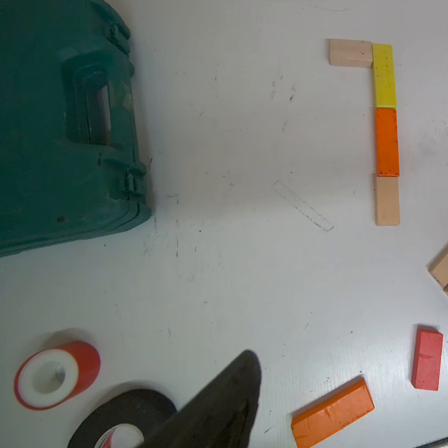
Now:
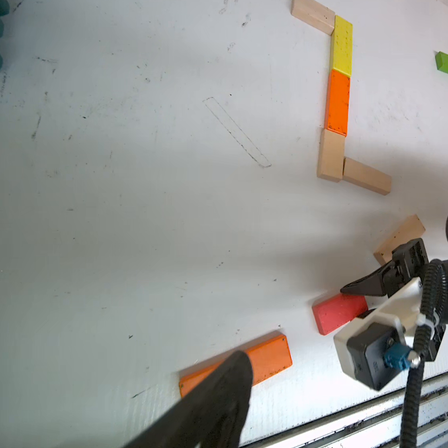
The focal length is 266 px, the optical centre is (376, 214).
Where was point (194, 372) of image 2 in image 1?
[302, 413]
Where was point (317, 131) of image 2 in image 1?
[370, 178]
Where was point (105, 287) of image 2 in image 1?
[235, 354]
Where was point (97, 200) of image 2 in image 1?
[219, 292]
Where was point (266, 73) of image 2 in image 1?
[316, 137]
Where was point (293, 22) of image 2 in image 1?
[333, 72]
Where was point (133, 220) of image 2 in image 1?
[242, 302]
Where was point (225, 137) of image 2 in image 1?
[293, 213]
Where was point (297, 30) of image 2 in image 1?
[337, 79]
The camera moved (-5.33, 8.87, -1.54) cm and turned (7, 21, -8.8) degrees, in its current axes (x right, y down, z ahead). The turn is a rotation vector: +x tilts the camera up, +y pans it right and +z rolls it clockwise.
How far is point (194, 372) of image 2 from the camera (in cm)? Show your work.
Same point in image 1: (302, 413)
Lens distortion: small, but non-square pixels can throw off triangulation
Depth ≈ 23.1 cm
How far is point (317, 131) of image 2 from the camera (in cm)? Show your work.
Same point in image 1: (370, 178)
Lens distortion: small, but non-square pixels can throw off triangulation
Depth ≈ 34.8 cm
